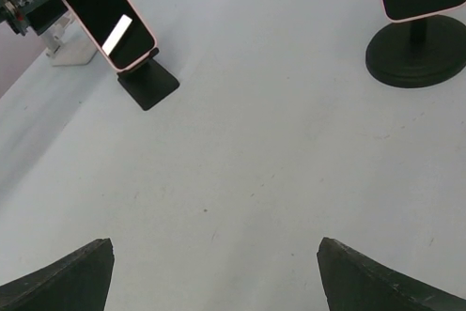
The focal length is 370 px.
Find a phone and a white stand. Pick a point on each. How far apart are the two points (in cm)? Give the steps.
Phone: at (97, 1), depth ≈ 49.3 cm
White stand: at (76, 53), depth ≈ 73.0 cm
Difference across the image ≈ 12.2 cm
Depth difference = 73.0 - 49.3 = 23.7 cm
Straight-line distance = √(difference across the image² + depth difference²) = √(12.2² + 23.7²) = 26.7 cm
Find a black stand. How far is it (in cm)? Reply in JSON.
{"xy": [421, 53], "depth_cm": 41.1}
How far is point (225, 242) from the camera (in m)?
0.392
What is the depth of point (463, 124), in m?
0.366
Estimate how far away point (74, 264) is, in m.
0.112
